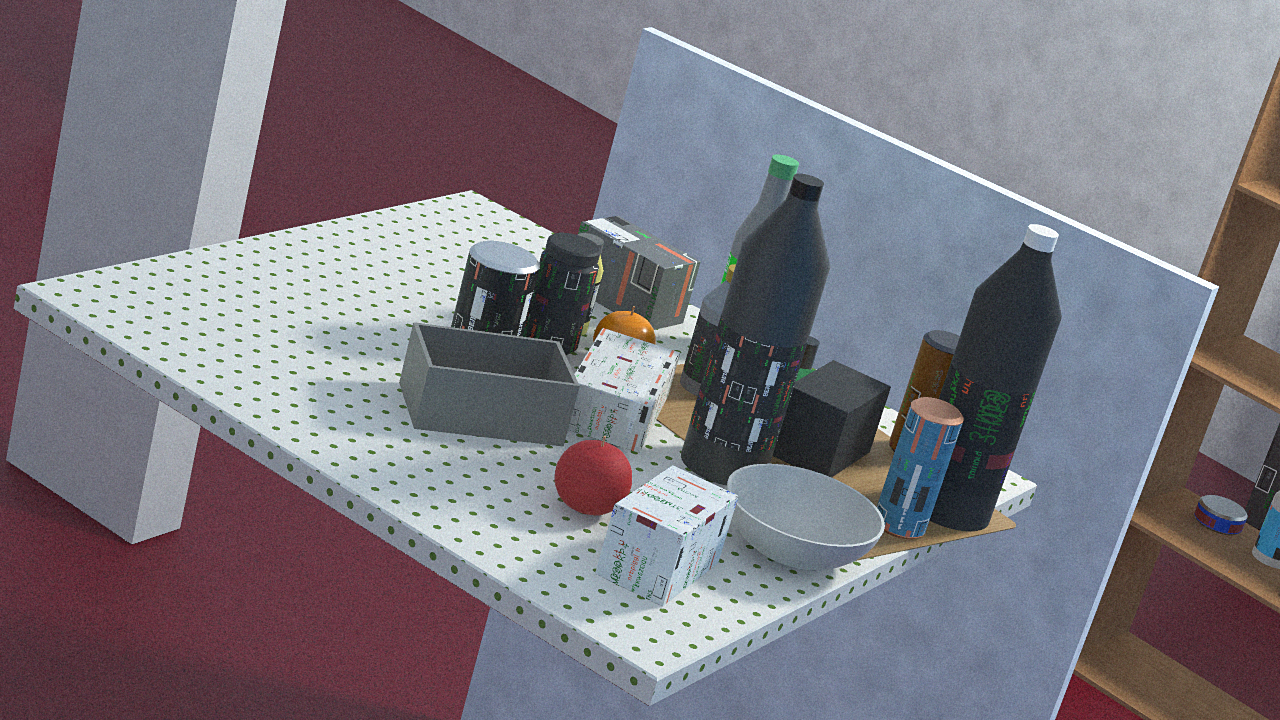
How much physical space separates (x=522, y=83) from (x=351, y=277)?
387.9cm

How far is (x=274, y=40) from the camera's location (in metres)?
3.527

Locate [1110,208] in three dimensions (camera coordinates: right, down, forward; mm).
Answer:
(1042, -335, 5342)

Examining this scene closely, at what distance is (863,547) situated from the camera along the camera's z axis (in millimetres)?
2213

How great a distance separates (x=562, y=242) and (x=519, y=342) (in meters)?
0.162

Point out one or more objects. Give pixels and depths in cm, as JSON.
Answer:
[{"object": "box", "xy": [831, 419], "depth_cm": 241.4}]

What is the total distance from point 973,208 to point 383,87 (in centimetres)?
342.6

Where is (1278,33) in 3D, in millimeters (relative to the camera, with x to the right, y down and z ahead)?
(1327, -679, 5015)

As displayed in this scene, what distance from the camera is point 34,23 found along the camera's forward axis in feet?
19.287

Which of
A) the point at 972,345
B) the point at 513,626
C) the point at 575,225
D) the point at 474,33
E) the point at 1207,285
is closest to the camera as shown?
the point at 972,345

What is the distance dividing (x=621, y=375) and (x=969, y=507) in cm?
37.0

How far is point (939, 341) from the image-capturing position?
2490 millimetres

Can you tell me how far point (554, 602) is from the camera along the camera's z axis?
2076 millimetres

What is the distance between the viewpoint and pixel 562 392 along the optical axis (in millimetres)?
2330

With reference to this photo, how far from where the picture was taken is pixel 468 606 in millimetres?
3872

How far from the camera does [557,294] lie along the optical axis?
2.515 meters

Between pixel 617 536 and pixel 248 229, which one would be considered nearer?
pixel 617 536

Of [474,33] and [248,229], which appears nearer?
[248,229]
